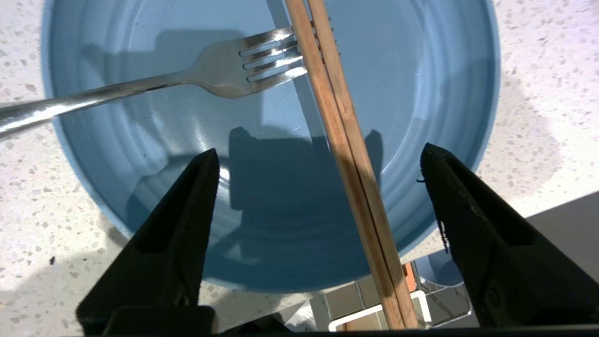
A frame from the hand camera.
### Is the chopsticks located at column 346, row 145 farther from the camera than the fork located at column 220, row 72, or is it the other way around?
That's the fork.

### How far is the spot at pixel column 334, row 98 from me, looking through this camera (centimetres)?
It's roughly 12.9 cm from the lens.

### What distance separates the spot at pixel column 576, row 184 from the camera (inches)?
Approximately 7.8 in.

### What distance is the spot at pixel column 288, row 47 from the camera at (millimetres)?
160 mm, roughly.

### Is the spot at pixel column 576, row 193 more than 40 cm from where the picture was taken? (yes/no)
no

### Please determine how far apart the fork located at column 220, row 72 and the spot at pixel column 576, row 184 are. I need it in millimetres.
About 235 mm, straight-line.

